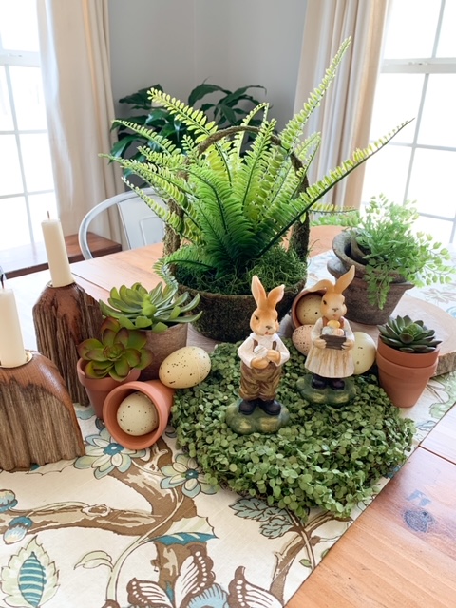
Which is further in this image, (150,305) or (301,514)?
(150,305)

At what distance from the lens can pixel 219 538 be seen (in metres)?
0.51

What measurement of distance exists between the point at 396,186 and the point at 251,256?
80.4 inches

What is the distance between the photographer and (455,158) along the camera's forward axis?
7.54ft

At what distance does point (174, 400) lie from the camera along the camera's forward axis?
0.67 m

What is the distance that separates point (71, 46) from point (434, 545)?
97.2 inches

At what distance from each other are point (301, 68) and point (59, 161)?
4.56ft

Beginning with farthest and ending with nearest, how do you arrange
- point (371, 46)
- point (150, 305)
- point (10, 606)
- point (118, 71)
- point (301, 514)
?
point (118, 71)
point (371, 46)
point (150, 305)
point (301, 514)
point (10, 606)

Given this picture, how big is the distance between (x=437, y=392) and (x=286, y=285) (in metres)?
0.33

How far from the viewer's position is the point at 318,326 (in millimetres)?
649

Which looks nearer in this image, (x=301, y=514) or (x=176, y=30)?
(x=301, y=514)

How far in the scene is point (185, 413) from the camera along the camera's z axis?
0.65 metres

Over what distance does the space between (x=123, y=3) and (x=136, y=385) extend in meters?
2.58

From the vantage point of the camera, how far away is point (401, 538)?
511 millimetres

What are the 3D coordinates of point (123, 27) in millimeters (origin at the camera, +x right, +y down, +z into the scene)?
(-591, -1559, 2486)

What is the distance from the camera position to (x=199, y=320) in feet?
2.78

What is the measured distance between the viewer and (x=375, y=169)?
2.59 meters

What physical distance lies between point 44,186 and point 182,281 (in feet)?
6.67

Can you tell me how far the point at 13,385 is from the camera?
55cm

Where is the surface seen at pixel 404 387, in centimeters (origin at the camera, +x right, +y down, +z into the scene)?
(28, 13, 70)

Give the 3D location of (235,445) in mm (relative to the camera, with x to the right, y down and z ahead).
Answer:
(9, 186, 583)

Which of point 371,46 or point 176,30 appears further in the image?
point 176,30

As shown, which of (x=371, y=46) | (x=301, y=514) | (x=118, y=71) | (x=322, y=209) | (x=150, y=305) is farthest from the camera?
(x=118, y=71)
